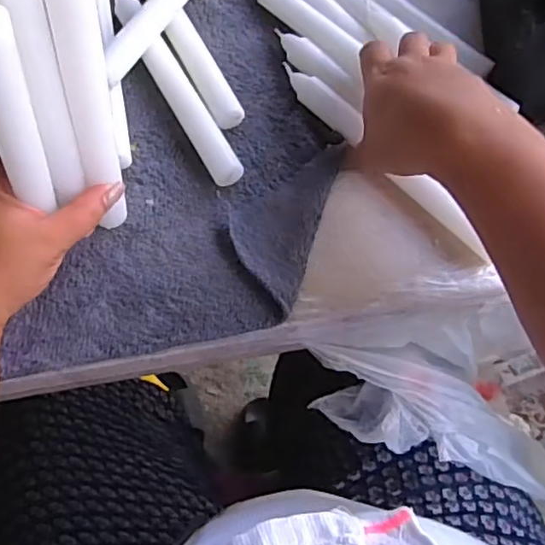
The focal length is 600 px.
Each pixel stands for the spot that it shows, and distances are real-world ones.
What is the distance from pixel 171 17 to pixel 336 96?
14.7 cm

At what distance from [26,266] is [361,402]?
11.15 inches

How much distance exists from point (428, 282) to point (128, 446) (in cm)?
29.1

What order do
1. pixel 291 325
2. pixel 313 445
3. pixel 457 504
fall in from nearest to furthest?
1. pixel 291 325
2. pixel 457 504
3. pixel 313 445

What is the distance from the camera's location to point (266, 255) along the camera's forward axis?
0.40m

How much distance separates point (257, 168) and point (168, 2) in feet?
0.53

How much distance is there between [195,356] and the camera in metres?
0.40

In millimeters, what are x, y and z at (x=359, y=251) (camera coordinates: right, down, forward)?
(58, -15, 416)

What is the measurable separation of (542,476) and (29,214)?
52.9 centimetres

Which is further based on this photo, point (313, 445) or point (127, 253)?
point (313, 445)

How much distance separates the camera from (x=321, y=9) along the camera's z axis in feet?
1.60

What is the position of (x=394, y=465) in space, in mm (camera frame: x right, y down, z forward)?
(93, 148, 486)

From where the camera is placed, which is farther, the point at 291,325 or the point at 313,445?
the point at 313,445

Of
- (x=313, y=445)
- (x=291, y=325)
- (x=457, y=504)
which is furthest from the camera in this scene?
(x=313, y=445)

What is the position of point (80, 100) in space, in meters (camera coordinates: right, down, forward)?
(-0.102, -0.092, 0.309)

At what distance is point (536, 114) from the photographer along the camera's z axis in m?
0.46

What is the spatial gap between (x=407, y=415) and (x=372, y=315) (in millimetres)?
92

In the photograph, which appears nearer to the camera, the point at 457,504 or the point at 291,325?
the point at 291,325

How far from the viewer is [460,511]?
0.46m

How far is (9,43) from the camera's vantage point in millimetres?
250

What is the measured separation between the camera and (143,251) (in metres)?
0.40

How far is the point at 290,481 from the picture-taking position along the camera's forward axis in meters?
0.54

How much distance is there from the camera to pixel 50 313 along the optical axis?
1.234ft
